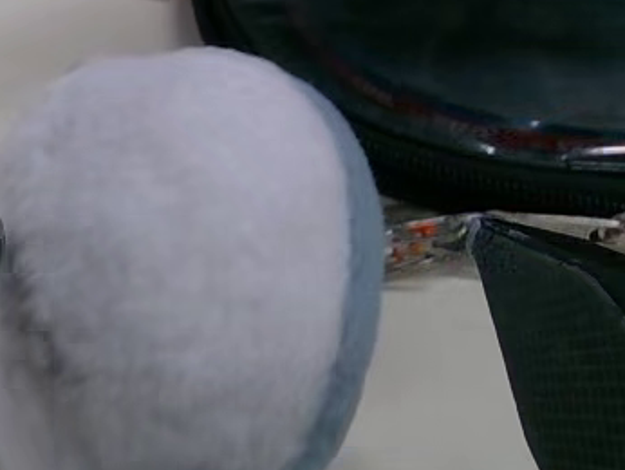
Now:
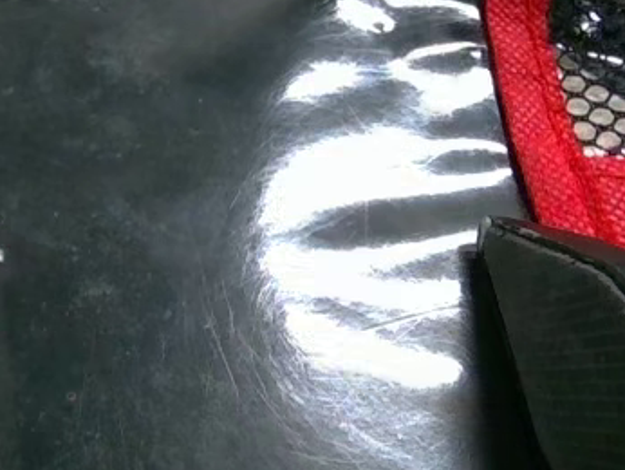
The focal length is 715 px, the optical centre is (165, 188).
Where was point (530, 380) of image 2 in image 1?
on the gripper
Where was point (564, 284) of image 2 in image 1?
on the gripper
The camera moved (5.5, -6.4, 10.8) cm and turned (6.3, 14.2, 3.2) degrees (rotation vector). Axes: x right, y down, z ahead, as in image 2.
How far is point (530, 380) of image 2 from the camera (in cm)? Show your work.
Match in image 1: it moves with the camera, so can't triangulate
Estimated depth ≈ 8.2 cm
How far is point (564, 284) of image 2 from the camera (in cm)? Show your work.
Match in image 1: it moves with the camera, so can't triangulate
Estimated depth ≈ 7.9 cm
